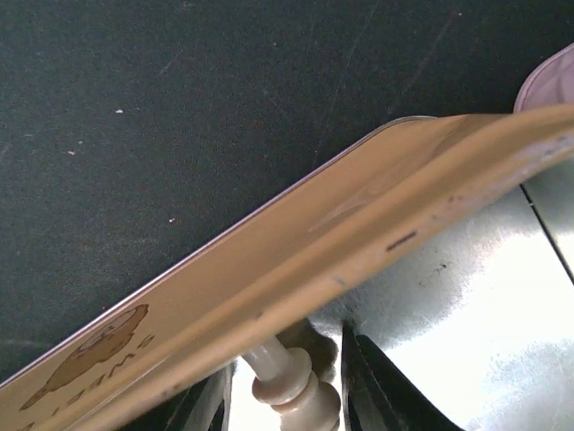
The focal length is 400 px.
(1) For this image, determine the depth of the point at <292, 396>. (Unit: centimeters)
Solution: 8.6
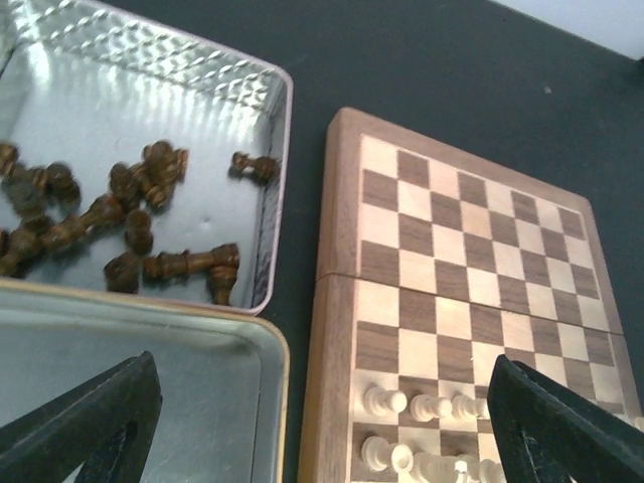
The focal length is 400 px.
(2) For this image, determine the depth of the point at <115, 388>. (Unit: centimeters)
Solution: 7.5
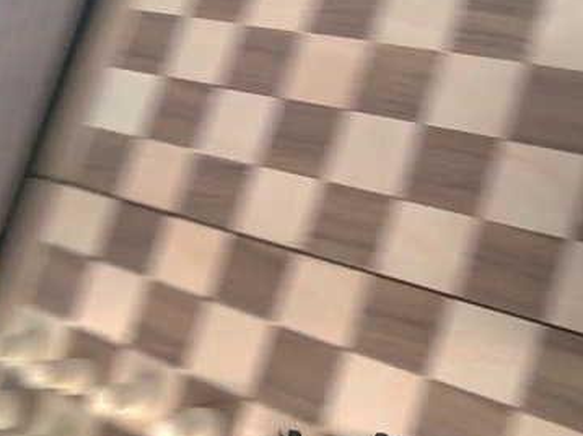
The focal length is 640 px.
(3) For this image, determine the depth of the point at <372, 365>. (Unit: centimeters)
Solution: 22.1
